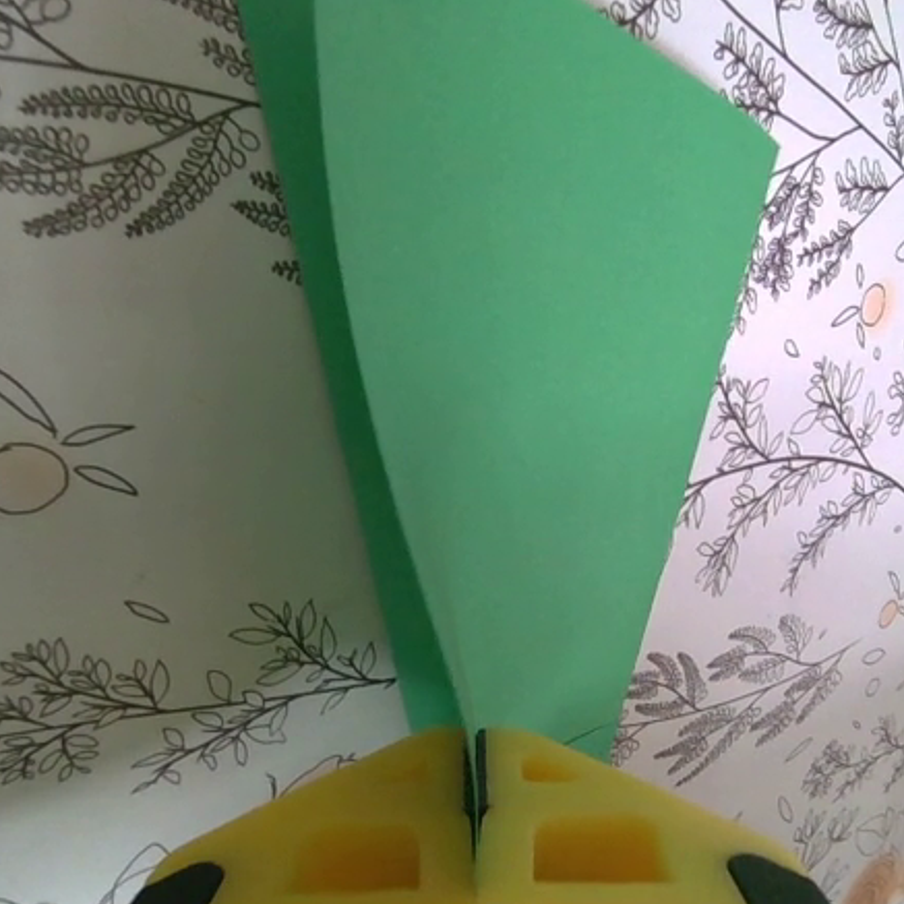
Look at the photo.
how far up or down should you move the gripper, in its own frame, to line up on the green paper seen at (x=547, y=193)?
up: 2.3 inches
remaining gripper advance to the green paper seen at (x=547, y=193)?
1.9 inches
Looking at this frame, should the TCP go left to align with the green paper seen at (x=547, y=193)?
nope
